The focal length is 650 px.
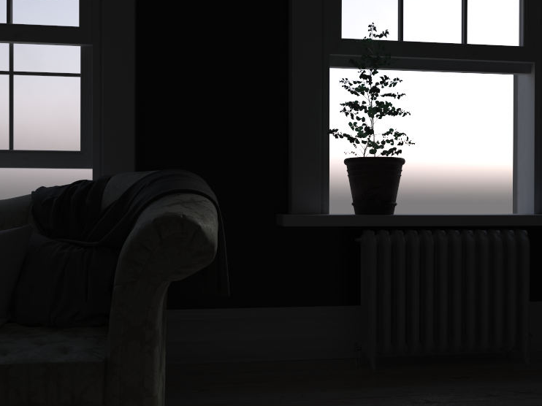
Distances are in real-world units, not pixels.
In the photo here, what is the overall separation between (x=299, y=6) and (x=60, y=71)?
148 cm

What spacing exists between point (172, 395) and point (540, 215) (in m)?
2.45

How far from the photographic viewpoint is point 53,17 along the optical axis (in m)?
3.81

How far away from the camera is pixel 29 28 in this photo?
3764 millimetres

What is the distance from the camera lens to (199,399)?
127 inches

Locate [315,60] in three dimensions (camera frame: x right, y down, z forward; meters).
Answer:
(0.27, -0.87, 3.95)

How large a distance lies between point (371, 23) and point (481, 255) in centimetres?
159

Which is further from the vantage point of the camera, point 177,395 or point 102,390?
point 177,395

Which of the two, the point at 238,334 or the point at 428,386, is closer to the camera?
the point at 428,386

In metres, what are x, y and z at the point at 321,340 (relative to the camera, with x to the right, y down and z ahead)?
(0.32, 0.87, 4.06)

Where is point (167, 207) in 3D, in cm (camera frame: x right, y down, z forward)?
(-39, 2, 247)

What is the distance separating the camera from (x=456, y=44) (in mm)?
4098

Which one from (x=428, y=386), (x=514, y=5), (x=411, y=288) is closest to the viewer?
(x=428, y=386)

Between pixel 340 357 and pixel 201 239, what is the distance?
2069 mm

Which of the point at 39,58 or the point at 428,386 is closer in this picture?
the point at 428,386

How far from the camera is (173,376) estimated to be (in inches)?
144

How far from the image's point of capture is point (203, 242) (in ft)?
7.59

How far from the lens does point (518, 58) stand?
4148mm

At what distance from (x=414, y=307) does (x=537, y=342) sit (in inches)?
42.6

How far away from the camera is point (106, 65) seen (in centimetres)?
379

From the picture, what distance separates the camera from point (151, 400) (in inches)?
91.2

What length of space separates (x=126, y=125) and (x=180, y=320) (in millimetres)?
1208

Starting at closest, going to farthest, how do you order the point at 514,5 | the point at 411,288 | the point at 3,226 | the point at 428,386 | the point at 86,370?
1. the point at 86,370
2. the point at 3,226
3. the point at 428,386
4. the point at 411,288
5. the point at 514,5
